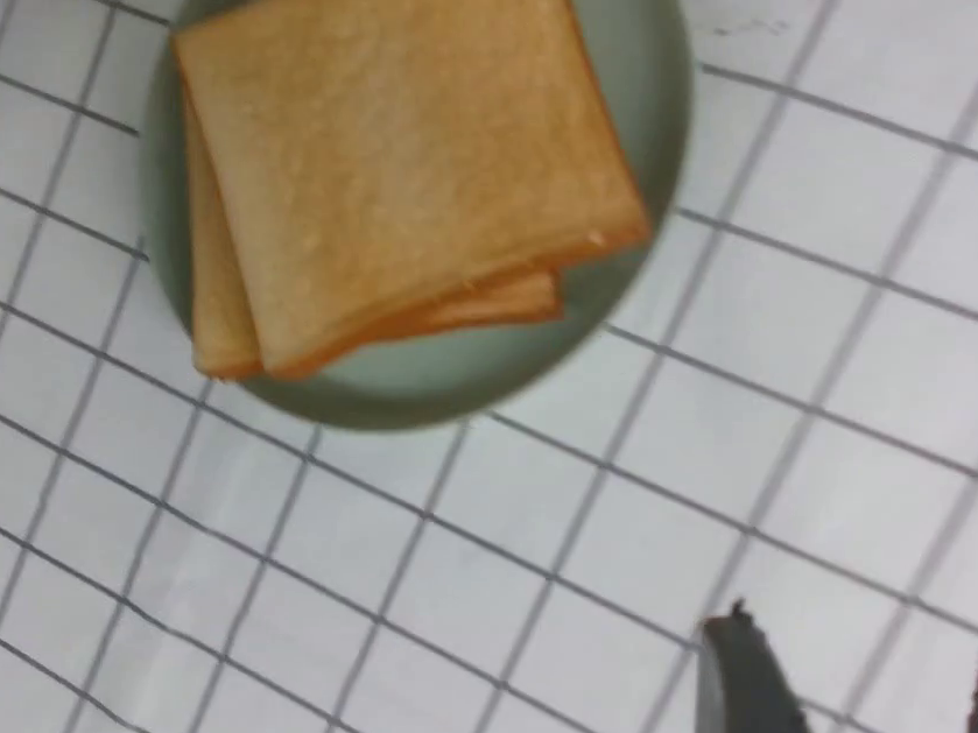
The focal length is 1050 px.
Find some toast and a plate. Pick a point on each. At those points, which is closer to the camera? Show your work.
Toast: at (410, 132), depth ≈ 30.3 cm
Plate: at (415, 382), depth ≈ 34.2 cm
Compare the depths: 30.3 < 34.2
Answer: toast
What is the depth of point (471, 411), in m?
0.322
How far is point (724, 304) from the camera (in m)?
0.310
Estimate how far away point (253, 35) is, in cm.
32.0
